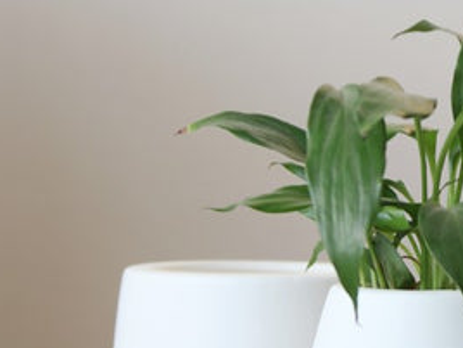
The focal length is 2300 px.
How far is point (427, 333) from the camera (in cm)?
85.0
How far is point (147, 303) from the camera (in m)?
0.968
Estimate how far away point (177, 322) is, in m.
0.959
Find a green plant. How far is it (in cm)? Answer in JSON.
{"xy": [462, 151], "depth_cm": 88.5}
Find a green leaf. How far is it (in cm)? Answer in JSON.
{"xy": [344, 180], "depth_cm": 80.9}
